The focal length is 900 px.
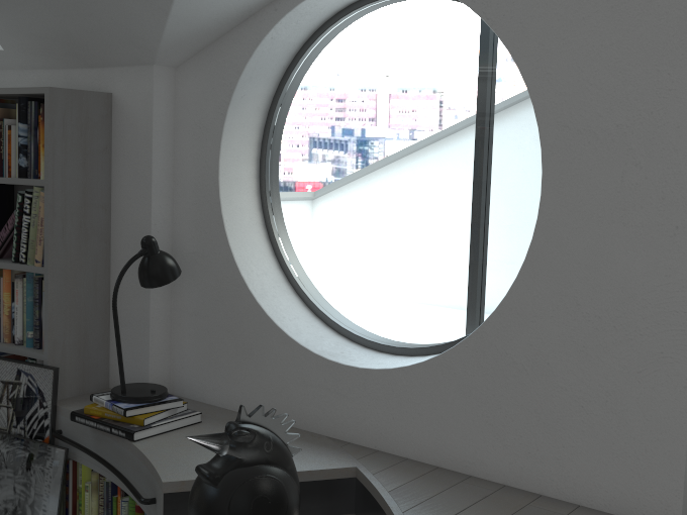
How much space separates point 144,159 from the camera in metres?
3.90

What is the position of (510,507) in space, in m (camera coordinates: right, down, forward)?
(0.53, 0.80, 2.91)

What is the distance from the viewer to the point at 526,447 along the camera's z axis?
305 centimetres

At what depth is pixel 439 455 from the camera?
326 centimetres

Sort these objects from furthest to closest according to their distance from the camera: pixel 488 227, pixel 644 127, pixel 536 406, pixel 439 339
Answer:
1. pixel 488 227
2. pixel 439 339
3. pixel 536 406
4. pixel 644 127

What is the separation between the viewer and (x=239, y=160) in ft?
12.8

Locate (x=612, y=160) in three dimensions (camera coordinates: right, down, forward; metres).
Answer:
(0.83, -0.30, 2.81)

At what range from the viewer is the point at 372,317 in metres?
22.9

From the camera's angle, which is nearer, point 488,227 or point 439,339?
point 439,339

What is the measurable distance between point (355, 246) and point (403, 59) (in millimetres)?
12438

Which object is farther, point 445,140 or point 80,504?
point 445,140

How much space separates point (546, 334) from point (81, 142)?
2160 mm

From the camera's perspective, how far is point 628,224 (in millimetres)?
2796

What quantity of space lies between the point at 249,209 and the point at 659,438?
6.45ft

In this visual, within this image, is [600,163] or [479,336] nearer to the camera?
[600,163]

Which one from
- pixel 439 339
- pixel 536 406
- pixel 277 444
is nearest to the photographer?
pixel 277 444

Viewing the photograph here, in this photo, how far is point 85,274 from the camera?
13.0ft

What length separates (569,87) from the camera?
2.88 metres

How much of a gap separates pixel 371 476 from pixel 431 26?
106 ft

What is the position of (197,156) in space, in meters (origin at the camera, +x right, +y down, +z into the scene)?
(-0.64, -0.44, 3.88)

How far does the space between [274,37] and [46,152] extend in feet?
3.55

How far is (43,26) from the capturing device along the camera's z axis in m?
3.85

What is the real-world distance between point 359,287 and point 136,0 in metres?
20.6
